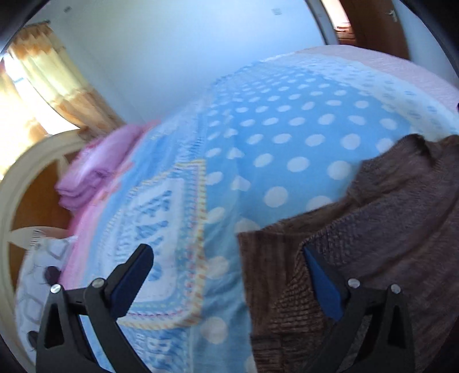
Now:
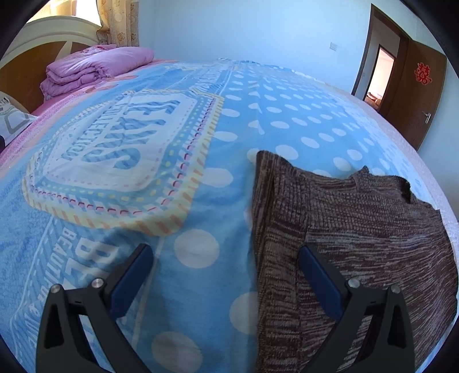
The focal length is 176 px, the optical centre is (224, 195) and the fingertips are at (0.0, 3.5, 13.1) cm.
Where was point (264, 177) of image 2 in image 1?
[245, 262]
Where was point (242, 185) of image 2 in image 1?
[236, 267]
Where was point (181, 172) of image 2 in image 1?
[191, 272]
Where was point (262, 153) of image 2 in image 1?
[237, 236]
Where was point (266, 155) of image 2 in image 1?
[242, 237]
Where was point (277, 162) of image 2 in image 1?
[252, 240]
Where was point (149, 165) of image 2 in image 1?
[169, 273]
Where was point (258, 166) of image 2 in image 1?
[240, 250]
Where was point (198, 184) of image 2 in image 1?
[204, 280]
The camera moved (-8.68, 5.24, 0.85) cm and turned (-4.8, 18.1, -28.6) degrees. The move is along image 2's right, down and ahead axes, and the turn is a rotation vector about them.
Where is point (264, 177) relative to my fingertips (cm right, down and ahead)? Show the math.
Match in image 1: (245, 262)
Lens distortion: small
With the camera's turn undone = (245, 262) rotated by (4.8, -18.1, 28.6) degrees = (159, 236)
Shift in x = 159 - 264 = -105 px
Pixels from centre = 159 - 224 = -65 px
Depth = (focal length · move right - pixels from centre · move ahead) / shift = (176 · (-8.68) - (-65) · 0.85) / (-105) = (-1527.68 - (-55.25)) / (-105) = -1472.43 / (-105) = 14.0 cm
Right of the camera = (x - centre x) · depth / focal length = (264 - 224) · 14.0 / 176 = 3.2 cm
Down from the camera = (y - centre y) · depth / focal length = (177 - 195) · 14.0 / 176 = -1.4 cm
Offset = (right, down, depth) - fingertips = (3.2, -1.4, 14.0) - (0.0, 3.5, 13.1) = (3.2, -4.9, 0.9) cm
Between the fingers? no
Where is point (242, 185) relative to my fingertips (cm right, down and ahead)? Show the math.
Match in image 1: (236, 267)
Lens distortion: small
With the camera's turn undone = (236, 267) rotated by (4.8, -18.1, 28.6) degrees = (148, 237)
Shift in x = 148 - 242 = -94 px
Pixels from centre = 148 - 224 = -76 px
Depth = (focal length · move right - pixels from centre · move ahead) / shift = (176 · (-8.68) - (-76) · 0.85) / (-94) = (-1527.68 - (-64.6)) / (-94) = -1463.08 / (-94) = 15.6 cm
Right of the camera = (x - centre x) · depth / focal length = (242 - 224) · 15.6 / 176 = 1.6 cm
Down from the camera = (y - centre y) · depth / focal length = (185 - 195) · 15.6 / 176 = -0.9 cm
Offset = (right, down, depth) - fingertips = (1.6, -0.9, 15.6) - (0.0, 3.5, 13.1) = (1.6, -4.4, 2.5) cm
Between the fingers? no
